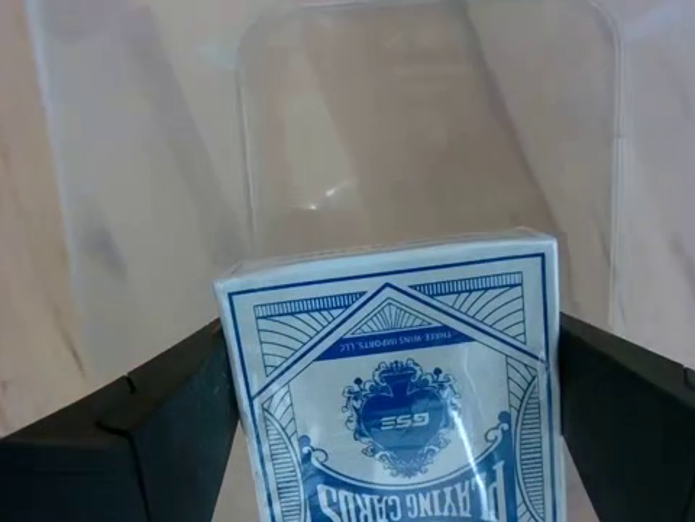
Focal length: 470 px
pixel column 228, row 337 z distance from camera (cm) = 9.1
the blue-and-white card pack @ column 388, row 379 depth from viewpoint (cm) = 9.4
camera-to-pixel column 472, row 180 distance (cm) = 15.5
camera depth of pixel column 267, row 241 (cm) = 16.5
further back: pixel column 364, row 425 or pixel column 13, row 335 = pixel column 13, row 335
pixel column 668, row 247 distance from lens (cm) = 15.3
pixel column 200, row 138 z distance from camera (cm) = 16.2
